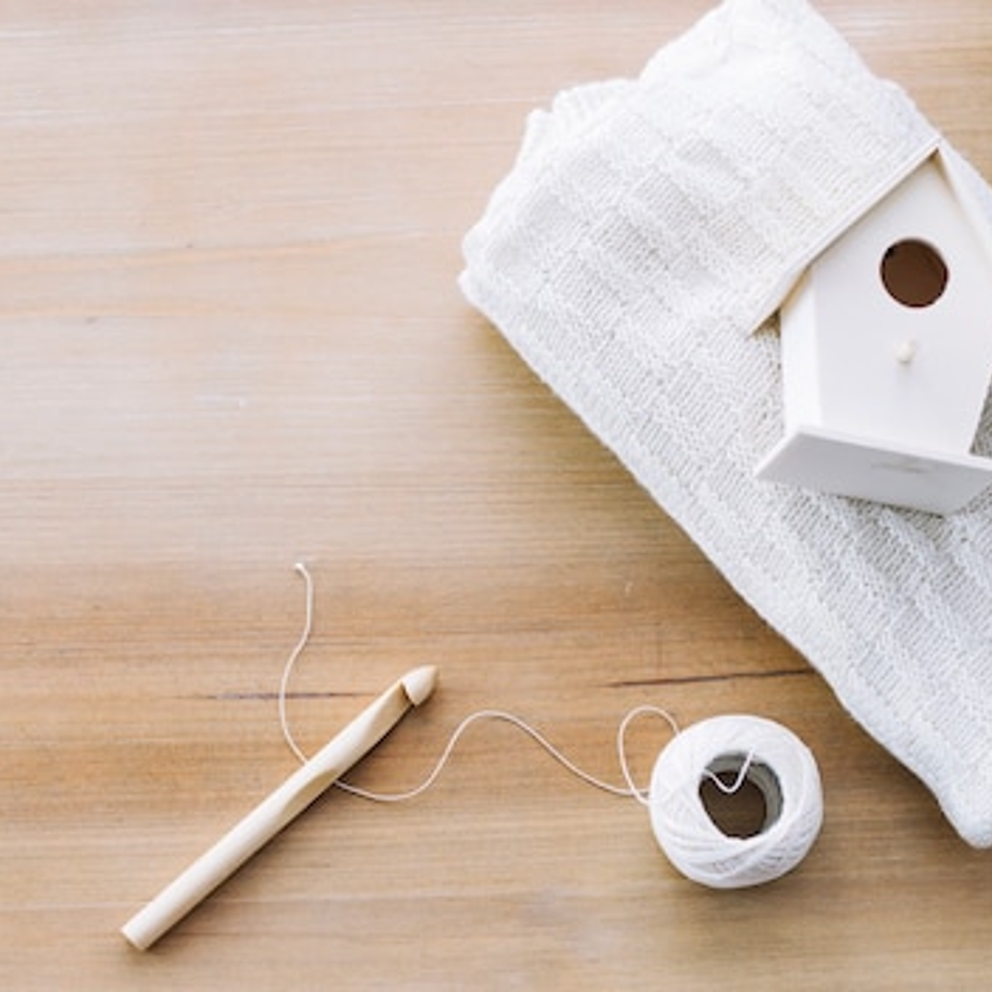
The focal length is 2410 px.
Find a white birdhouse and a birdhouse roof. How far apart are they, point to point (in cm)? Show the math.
White birdhouse: pixel (900, 350), depth ~ 82.5 cm
Birdhouse roof: pixel (973, 221), depth ~ 83.1 cm
Difference across the image ~ 5.2 cm
Depth difference = 83.1 - 82.5 = 0.6 cm
Straight-line distance = sqrt(difference across the image**2 + depth difference**2) = sqrt(5.2**2 + 0.6**2) = 5.2 cm
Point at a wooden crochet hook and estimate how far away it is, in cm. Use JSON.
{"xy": [280, 807], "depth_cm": 89.9}
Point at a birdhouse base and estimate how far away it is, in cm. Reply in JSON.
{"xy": [877, 469], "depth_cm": 84.0}
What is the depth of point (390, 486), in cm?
93.1
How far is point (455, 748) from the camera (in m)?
0.912
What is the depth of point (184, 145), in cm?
96.0
